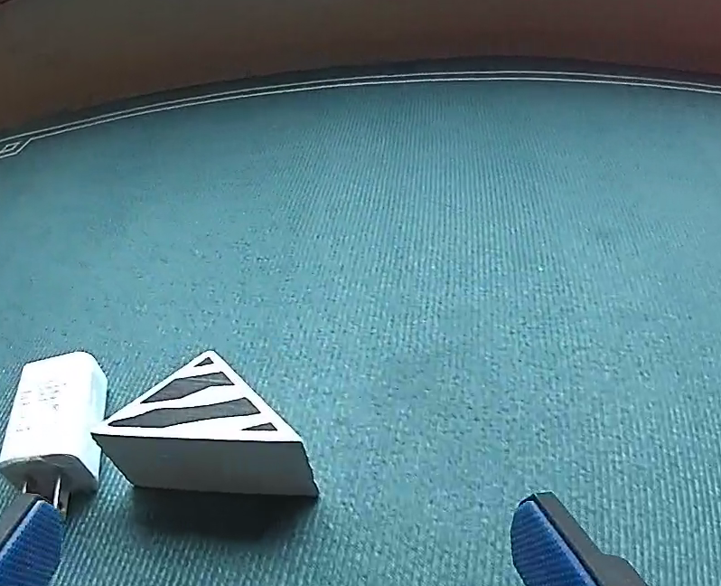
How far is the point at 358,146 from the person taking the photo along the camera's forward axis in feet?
0.927

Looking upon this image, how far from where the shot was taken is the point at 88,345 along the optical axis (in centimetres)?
19.9

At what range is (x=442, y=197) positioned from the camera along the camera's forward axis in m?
0.241

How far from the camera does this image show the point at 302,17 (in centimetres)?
38.6

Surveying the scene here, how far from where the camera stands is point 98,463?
0.150m

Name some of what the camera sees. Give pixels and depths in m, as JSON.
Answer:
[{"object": "charger", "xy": [55, 416], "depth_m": 0.146}]

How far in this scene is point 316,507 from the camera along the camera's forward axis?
142 mm

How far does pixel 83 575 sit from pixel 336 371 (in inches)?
3.97

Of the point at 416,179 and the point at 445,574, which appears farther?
the point at 416,179

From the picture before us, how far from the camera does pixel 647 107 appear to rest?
11.57 inches

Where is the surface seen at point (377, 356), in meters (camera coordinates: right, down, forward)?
(0.005, 0.021, 0.179)

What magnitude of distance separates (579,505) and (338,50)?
1.202 ft

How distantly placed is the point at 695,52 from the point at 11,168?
525mm

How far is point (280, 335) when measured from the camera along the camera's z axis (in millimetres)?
191

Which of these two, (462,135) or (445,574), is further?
(462,135)

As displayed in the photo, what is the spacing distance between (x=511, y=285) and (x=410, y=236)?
0.048 m

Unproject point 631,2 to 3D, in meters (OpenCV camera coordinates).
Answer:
(0.205, -0.215, 0.335)
